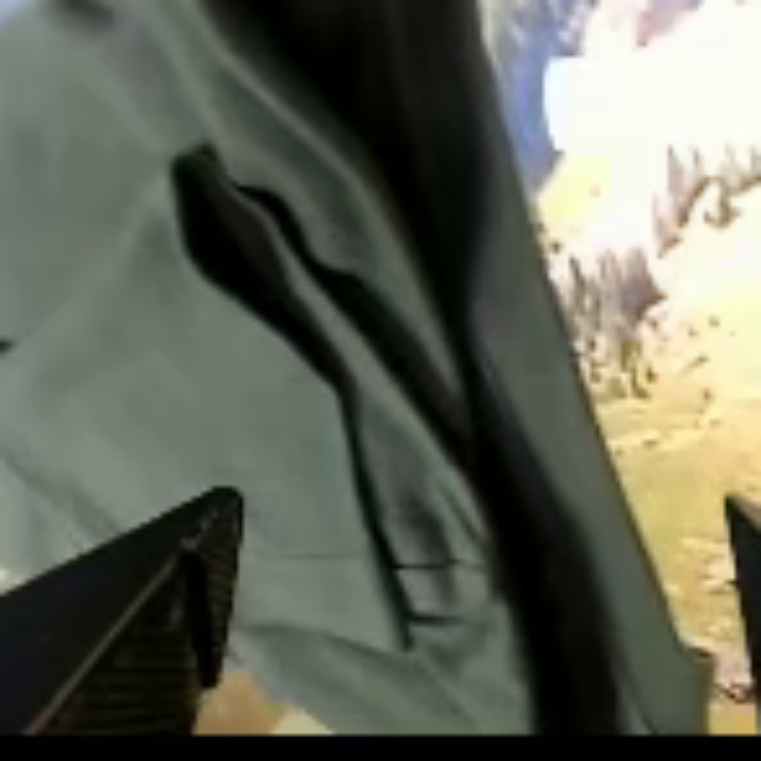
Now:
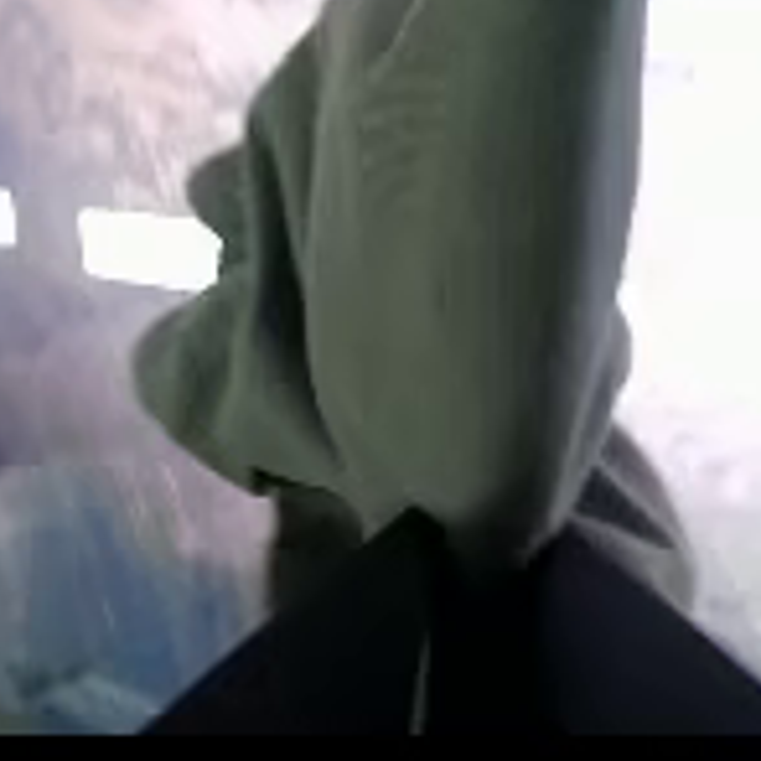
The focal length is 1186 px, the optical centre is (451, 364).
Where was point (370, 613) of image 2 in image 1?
on the gripper
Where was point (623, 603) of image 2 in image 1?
on the gripper
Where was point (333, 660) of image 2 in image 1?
on the gripper
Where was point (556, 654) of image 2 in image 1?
on the gripper
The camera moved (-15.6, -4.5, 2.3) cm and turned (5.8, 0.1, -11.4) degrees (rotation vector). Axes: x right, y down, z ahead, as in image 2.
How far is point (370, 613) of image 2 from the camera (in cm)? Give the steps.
Match in image 1: it moves with the camera, so can't triangulate
Depth ≈ 12.1 cm
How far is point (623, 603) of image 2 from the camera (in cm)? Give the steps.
Match in image 1: it moves with the camera, so can't triangulate
Depth ≈ 12.5 cm
